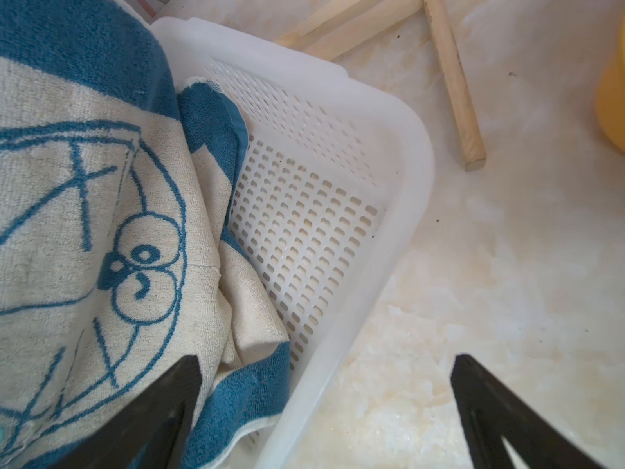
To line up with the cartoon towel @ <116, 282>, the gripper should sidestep left.
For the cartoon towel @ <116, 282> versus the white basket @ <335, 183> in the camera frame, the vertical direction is down.
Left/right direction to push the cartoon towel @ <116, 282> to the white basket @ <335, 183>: right.
